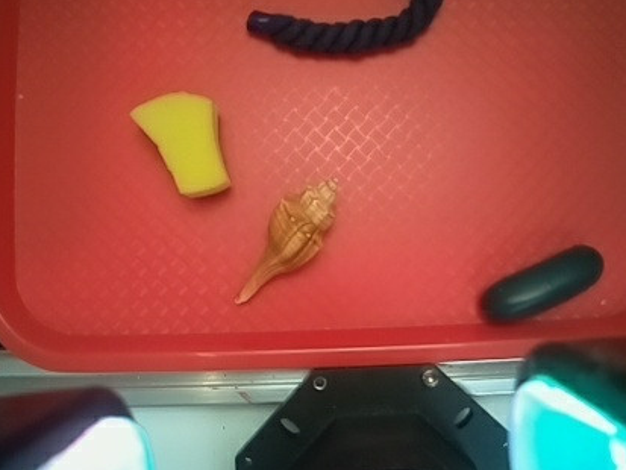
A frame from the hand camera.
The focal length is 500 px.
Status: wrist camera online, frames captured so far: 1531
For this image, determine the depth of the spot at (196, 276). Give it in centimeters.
29.4
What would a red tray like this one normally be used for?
Carrying or holding items.
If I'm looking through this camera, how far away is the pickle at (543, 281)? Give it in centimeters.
26.7
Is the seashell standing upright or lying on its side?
Lying on its side.
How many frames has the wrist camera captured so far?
The wrist camera has captured 1531 frames so far.
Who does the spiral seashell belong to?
Can't tell from the photo.
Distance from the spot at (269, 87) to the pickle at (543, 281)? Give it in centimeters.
19.2
